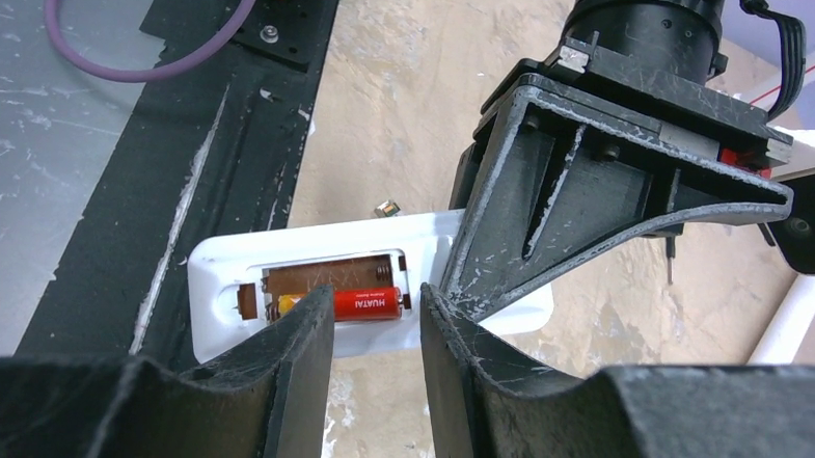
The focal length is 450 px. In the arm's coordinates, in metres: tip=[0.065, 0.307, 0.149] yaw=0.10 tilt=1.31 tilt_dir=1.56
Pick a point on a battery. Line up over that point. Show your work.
Battery: at (363, 304)
Spot straight below the gripper: (370, 299)
Error right in the picture ≈ -0.002 m
Error up in the picture ≈ -0.001 m
Picture right, in the arm's axes = (cos(yaw), sin(yaw)) = (cos(0.10), sin(0.10)) = (0.995, 0.100)
Picture up, in the arm's axes = (-sin(yaw), cos(yaw)) = (-0.100, 0.995)
Move = error right × picture right + error up × picture up = -0.002 × (0.995, 0.100) + (-0.001) × (-0.100, 0.995) = (-0.002, -0.001) m
Goal = tip + move = (0.065, 0.307) + (-0.002, -0.001) = (0.063, 0.306) m
Length of the move = √((-0.002)² + (-0.001)²) = 0.002 m
Lined up before the move (within 0.02 m)? 0.002 < 0.02, so yes
